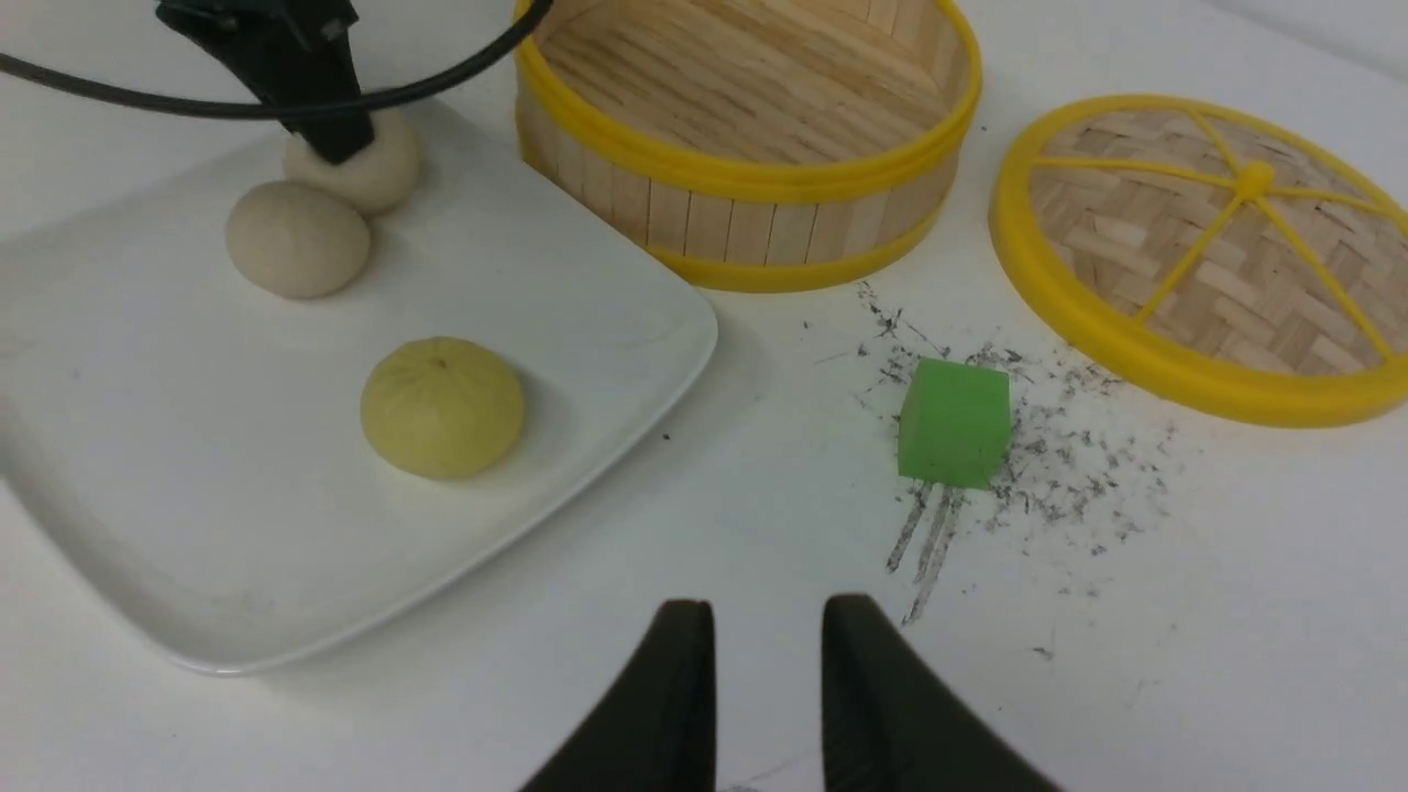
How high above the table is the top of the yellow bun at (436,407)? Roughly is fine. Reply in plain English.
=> It reaches 4 centimetres.
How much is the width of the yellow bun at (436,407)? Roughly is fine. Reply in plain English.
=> About 6 centimetres across.
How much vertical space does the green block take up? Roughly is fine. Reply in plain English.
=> I'd say 3 centimetres.
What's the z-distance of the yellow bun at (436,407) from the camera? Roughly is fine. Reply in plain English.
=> About 34 centimetres.
